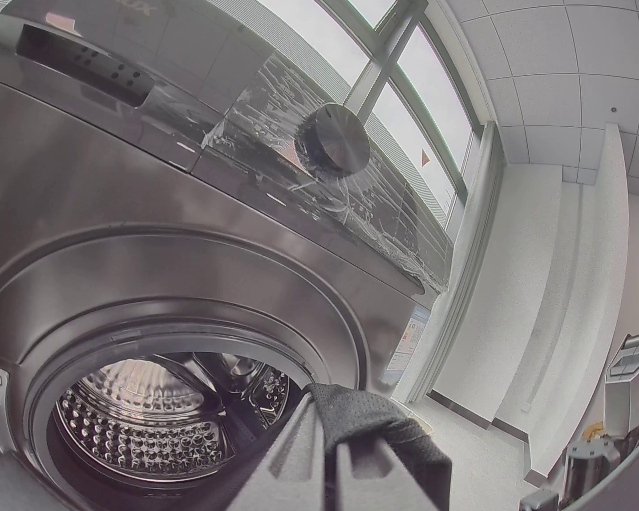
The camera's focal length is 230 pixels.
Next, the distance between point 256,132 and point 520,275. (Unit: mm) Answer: Looks like 2605 mm.
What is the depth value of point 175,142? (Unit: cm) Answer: Depth: 11.5 cm.
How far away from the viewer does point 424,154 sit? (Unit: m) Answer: I'd estimate 1.554 m.
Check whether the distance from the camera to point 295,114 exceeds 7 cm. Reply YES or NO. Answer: YES
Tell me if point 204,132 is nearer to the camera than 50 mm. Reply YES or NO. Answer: NO
